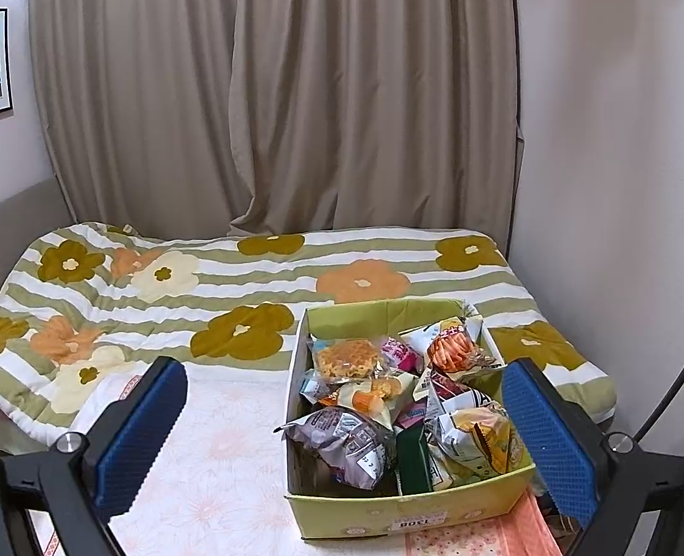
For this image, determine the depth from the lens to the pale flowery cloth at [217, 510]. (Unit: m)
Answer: around 0.383 metres
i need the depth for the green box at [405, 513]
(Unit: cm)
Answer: around 30.2 centimetres
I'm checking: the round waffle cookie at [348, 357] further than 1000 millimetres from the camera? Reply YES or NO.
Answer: NO
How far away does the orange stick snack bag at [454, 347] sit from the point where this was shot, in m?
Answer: around 0.408 metres
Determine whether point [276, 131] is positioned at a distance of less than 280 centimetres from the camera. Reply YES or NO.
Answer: YES
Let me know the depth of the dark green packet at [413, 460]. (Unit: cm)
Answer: around 33.9 centimetres
